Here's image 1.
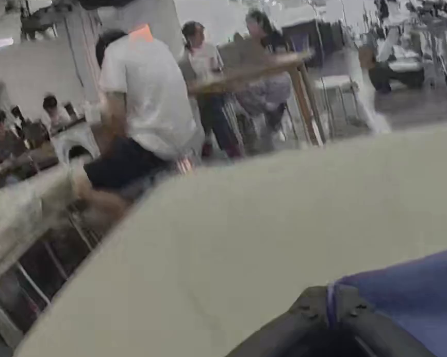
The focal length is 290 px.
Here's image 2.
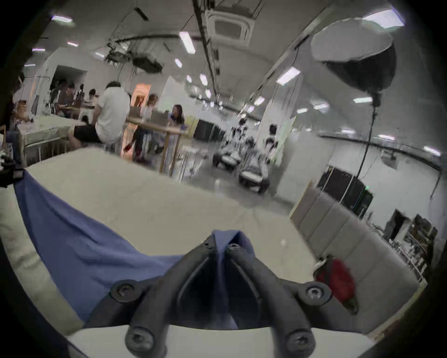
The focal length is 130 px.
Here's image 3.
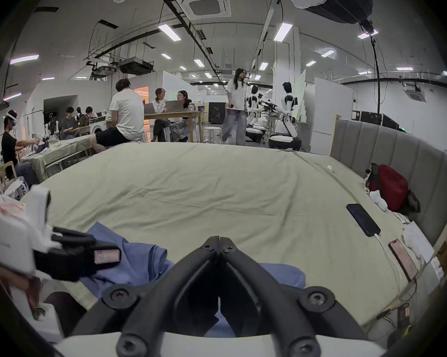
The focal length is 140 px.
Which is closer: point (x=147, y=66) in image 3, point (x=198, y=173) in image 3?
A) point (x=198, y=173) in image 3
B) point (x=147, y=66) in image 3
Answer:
A
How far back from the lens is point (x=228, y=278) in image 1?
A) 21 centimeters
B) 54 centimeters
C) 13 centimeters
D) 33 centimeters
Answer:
B
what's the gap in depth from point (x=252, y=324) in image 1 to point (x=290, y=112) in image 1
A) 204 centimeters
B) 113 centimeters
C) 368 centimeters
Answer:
A
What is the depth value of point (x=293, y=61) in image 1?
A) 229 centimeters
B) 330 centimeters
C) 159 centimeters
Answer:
C
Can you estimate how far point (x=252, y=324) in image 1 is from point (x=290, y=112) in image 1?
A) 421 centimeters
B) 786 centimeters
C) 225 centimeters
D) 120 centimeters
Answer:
C
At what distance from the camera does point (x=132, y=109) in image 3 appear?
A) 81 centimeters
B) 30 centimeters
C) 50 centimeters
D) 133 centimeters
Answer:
D
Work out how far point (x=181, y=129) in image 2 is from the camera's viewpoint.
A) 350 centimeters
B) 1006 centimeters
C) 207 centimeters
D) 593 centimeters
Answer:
C
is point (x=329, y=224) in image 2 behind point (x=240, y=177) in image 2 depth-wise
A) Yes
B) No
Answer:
B
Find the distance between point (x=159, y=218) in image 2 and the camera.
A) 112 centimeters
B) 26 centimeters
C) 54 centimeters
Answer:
C
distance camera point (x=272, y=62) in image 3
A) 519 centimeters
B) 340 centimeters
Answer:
A
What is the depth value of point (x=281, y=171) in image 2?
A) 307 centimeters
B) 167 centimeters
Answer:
A
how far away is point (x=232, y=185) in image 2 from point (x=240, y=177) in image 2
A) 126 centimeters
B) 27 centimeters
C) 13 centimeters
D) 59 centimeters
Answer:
B
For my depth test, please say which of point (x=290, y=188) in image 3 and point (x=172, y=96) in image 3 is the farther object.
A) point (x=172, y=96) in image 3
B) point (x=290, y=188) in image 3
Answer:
A
